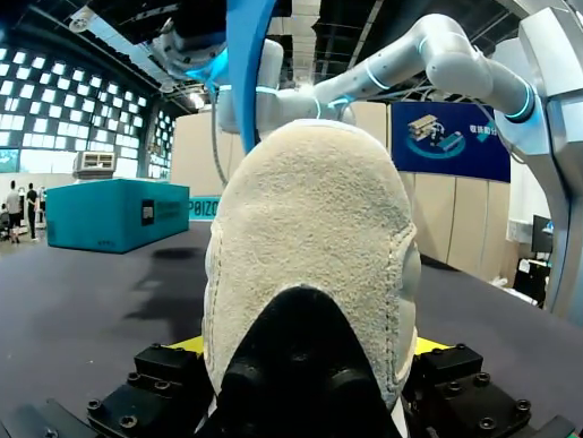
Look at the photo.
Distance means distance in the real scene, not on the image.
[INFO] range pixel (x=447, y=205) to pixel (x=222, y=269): 2.55 metres
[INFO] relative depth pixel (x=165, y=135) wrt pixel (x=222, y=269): 6.13 metres
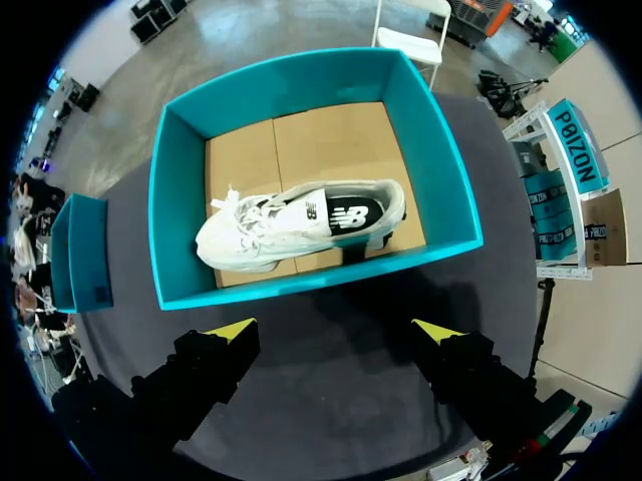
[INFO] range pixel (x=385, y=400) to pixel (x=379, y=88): 0.57 metres
